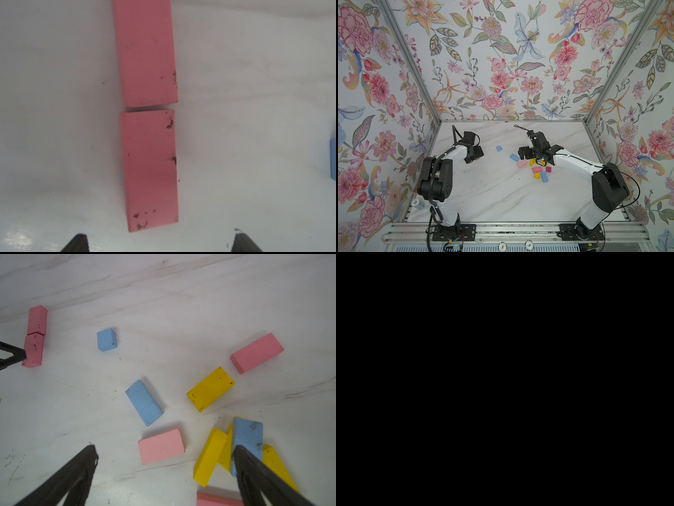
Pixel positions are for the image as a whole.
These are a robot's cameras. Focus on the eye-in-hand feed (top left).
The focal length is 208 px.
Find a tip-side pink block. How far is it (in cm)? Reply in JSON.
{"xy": [151, 169], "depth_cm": 10.9}
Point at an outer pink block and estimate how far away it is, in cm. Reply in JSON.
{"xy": [144, 38], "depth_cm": 10.1}
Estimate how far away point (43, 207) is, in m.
0.111
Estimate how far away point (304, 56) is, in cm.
14.6
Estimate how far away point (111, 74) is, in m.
0.114
